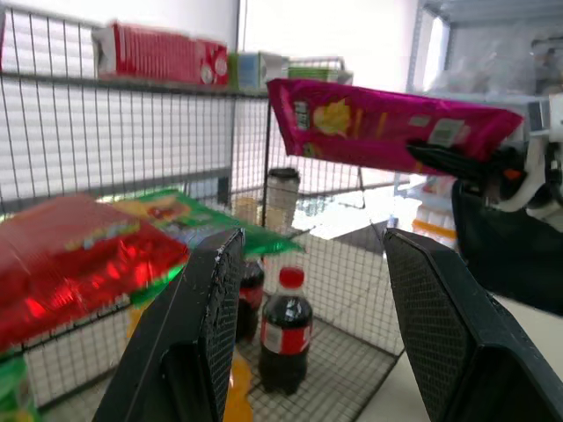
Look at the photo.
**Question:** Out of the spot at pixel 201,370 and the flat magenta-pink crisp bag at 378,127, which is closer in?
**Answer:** spot at pixel 201,370

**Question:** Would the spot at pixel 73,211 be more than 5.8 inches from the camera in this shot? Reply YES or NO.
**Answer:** YES.

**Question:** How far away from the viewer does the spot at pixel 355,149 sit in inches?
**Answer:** 14.7

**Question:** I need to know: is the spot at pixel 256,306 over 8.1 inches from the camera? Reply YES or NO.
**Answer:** YES.

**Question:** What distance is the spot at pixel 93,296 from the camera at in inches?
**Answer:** 6.7

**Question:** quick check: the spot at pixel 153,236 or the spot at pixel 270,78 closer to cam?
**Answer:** spot at pixel 153,236

